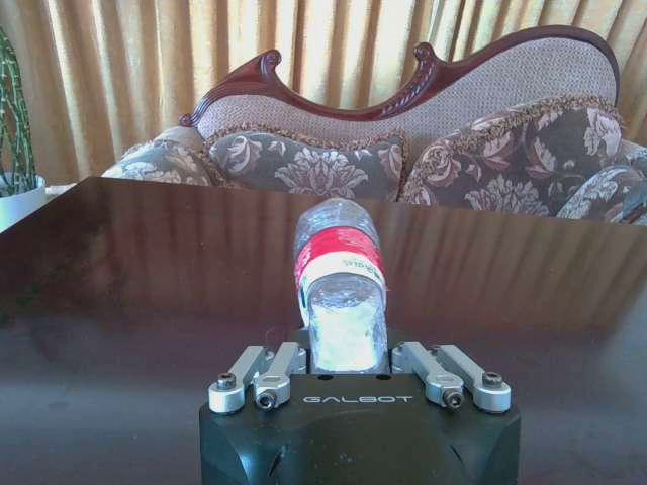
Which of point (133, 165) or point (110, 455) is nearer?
point (110, 455)

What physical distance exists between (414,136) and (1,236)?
4.505ft

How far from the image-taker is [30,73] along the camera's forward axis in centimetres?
189.9

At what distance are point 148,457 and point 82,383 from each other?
0.212 feet

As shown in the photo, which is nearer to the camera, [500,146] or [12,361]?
[12,361]

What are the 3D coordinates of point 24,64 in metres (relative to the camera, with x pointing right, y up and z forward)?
(-1.424, 0.874, 1.872)

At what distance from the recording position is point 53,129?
203.6cm

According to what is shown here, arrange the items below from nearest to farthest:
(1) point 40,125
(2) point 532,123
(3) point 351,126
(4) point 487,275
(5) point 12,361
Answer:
(5) point 12,361 < (4) point 487,275 < (2) point 532,123 < (3) point 351,126 < (1) point 40,125

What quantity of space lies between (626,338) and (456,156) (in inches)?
45.20

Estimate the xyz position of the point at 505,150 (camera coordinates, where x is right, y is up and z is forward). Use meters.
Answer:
(0.616, 0.334, 1.346)

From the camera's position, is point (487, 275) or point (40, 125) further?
point (40, 125)

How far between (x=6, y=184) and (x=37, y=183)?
109 millimetres

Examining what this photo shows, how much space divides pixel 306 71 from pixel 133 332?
6.380ft

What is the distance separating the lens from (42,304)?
0.27m

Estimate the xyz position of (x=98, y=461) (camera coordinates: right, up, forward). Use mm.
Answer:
(-103, -97, 179)

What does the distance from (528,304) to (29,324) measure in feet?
1.18

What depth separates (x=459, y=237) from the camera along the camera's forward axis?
0.41 metres

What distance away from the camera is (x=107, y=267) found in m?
0.31

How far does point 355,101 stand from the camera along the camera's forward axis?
2.04m

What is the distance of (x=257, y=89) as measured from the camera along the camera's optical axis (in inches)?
58.34

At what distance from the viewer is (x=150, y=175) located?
1.06 metres

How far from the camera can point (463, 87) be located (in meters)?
1.50

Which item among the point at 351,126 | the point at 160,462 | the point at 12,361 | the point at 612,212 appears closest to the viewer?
the point at 160,462
